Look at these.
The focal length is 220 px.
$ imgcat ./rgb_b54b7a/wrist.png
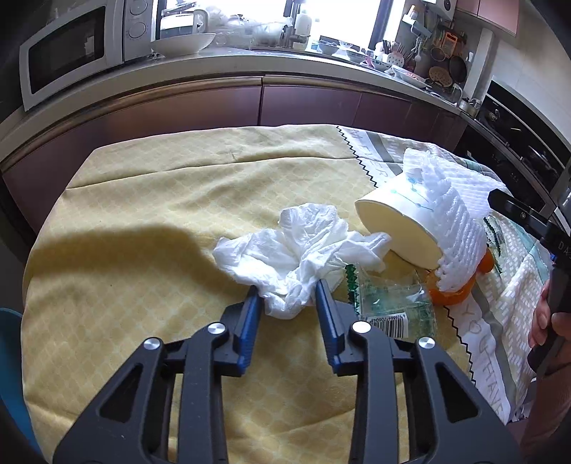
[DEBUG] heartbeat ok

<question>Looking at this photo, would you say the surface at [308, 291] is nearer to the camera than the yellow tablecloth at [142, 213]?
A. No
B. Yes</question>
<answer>B</answer>
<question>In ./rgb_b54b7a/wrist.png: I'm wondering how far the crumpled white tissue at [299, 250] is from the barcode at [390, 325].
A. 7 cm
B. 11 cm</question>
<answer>A</answer>
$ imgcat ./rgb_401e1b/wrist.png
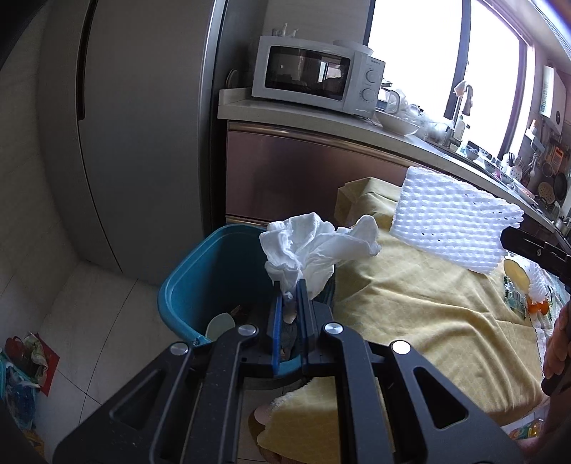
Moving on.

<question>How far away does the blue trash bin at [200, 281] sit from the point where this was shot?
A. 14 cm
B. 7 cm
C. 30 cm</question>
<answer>C</answer>
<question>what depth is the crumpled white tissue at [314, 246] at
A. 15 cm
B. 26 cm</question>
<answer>A</answer>
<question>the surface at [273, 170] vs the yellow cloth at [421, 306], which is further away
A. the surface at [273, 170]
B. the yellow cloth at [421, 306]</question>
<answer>A</answer>
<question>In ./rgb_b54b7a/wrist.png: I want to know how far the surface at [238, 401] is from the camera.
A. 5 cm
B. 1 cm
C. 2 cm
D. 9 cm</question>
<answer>D</answer>
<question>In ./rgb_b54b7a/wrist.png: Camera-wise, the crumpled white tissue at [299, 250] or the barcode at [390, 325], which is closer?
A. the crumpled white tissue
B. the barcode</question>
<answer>B</answer>
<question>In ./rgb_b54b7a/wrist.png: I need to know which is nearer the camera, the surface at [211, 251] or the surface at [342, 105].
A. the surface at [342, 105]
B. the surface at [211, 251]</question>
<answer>B</answer>
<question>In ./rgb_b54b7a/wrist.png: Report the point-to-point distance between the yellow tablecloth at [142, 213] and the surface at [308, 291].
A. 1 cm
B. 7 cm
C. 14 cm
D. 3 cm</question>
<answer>C</answer>
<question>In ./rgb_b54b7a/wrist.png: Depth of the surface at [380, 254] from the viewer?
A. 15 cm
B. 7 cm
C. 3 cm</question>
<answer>A</answer>
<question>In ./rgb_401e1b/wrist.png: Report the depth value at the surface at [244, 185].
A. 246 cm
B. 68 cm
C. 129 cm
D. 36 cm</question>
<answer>B</answer>
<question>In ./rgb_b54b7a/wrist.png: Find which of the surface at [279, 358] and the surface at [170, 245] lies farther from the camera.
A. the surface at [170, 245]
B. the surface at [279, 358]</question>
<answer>A</answer>
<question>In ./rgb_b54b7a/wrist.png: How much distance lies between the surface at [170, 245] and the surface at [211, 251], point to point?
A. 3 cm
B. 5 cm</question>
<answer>A</answer>
